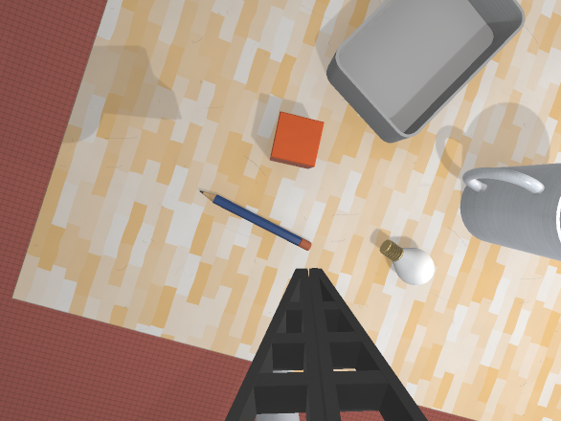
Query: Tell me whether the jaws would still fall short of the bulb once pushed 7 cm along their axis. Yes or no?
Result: Yes
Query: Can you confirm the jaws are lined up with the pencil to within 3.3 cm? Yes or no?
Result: No
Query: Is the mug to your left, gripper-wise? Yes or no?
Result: No
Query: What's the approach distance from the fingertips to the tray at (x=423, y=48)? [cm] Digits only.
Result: 24.8
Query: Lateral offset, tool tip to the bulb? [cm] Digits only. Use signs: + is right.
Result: +11.3
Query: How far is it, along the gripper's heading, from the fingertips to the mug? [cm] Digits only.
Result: 10.0
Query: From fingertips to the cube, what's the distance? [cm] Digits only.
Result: 15.8
